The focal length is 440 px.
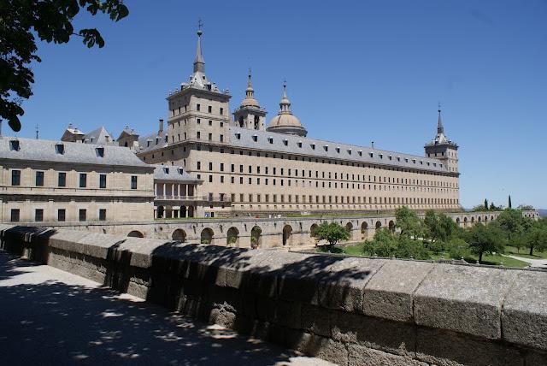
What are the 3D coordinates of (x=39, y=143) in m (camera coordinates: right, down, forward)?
(-24.14, -4.10, 44.97)

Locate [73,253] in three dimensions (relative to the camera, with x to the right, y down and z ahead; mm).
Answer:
(-4906, 1733, 10703)

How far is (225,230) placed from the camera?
54875 mm

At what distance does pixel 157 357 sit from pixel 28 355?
1.51m

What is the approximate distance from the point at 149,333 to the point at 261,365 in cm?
193

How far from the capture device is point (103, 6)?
6164 mm

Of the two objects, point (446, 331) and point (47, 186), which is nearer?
point (446, 331)

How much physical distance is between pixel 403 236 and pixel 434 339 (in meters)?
58.9

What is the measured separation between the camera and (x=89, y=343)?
17.9 ft

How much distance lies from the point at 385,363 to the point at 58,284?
7.52 metres

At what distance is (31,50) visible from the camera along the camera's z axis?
10.2 metres

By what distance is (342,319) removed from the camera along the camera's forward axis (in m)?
4.88

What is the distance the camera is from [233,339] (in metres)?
5.70

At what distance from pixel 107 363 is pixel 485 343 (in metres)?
3.85

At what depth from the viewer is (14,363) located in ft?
15.7

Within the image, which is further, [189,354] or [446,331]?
[189,354]

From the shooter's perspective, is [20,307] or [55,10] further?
[20,307]

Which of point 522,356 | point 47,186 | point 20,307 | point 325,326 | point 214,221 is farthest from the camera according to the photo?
point 214,221

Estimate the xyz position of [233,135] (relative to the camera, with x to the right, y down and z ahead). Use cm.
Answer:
(-701, -837, 7681)

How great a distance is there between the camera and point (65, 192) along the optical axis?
1775 inches

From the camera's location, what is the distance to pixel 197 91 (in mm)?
68750

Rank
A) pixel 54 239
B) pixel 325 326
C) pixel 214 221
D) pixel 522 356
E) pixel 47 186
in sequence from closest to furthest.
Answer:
pixel 522 356, pixel 325 326, pixel 54 239, pixel 47 186, pixel 214 221

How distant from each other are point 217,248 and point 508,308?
4422mm
